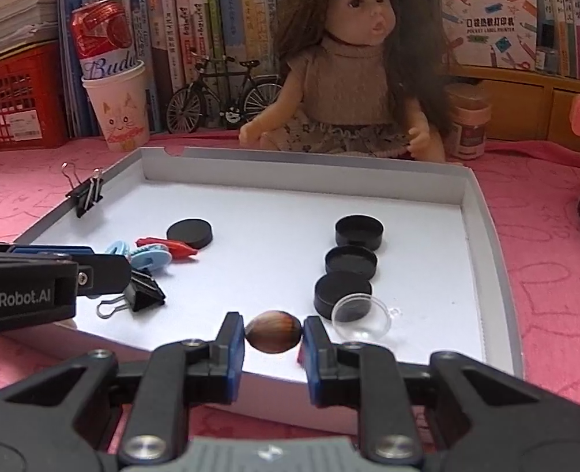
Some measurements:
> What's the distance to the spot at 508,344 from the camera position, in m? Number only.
0.179
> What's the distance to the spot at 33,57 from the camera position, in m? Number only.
0.464
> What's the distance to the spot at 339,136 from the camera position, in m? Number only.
0.419
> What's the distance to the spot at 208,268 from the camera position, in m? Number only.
0.280
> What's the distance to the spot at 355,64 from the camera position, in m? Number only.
0.382
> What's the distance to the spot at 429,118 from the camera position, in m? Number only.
0.395
